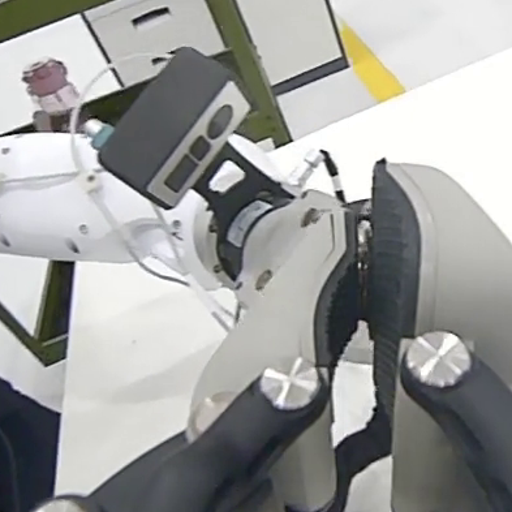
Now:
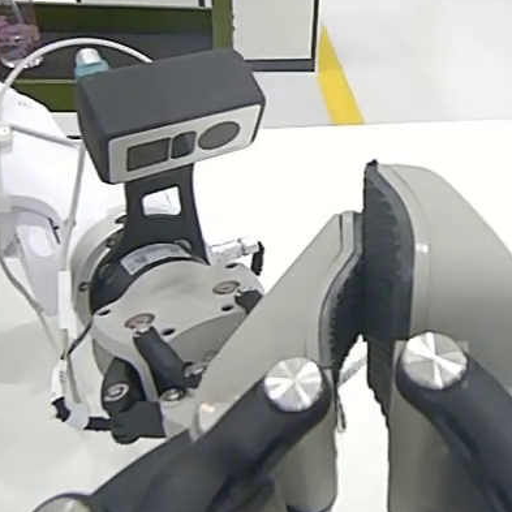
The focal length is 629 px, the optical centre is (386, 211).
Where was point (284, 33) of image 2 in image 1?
[310, 42]
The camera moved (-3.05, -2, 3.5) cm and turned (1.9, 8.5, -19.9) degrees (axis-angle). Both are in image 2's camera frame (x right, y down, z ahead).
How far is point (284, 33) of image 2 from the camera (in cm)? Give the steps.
Same point in image 1: (310, 42)
Lens distortion: small
Corrected for the turn = (310, 42) rotated by (-1.9, -8.5, 19.9) degrees = (276, 28)
Disparity in x = 276 - 284 = -8 px, too small to triangulate
Depth by eye ≈ 214.6 cm
